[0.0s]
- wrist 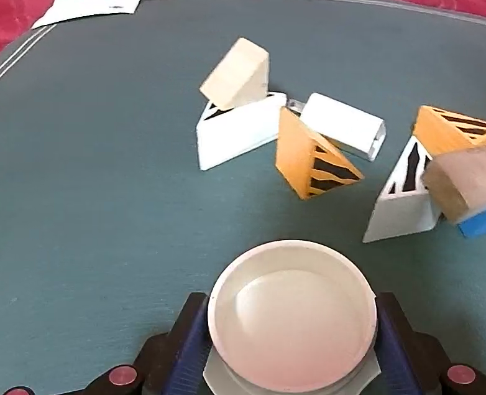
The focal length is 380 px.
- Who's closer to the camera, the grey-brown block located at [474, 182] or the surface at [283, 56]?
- The grey-brown block located at [474, 182]
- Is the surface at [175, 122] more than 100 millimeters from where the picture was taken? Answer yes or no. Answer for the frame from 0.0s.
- Yes
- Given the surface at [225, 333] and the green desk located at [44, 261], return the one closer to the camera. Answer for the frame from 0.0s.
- The surface at [225, 333]
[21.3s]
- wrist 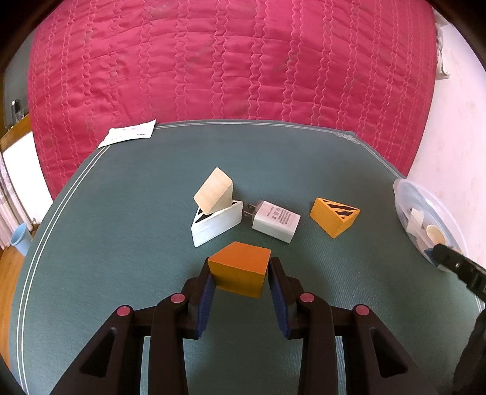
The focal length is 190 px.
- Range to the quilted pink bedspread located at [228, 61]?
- 364 millimeters
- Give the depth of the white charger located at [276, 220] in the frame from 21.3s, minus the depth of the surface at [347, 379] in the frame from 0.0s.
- 85 millimeters
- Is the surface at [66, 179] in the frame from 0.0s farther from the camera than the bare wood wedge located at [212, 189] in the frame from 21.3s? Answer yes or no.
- Yes
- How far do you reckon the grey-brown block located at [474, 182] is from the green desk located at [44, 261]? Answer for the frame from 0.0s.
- 200 millimeters
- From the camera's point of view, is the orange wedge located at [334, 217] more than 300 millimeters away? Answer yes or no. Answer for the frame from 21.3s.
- No
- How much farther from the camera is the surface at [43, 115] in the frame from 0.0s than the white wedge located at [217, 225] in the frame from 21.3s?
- 85 millimeters
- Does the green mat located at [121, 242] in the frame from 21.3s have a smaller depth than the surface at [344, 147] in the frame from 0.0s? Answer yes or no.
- Yes
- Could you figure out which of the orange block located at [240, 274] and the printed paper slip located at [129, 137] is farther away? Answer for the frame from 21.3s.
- The printed paper slip
